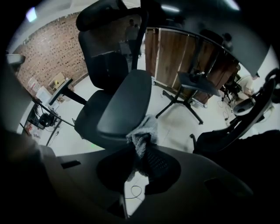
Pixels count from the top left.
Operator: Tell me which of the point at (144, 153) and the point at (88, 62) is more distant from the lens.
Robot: The point at (88, 62).
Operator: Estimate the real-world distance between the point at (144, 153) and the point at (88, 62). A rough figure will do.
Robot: 0.63 m.
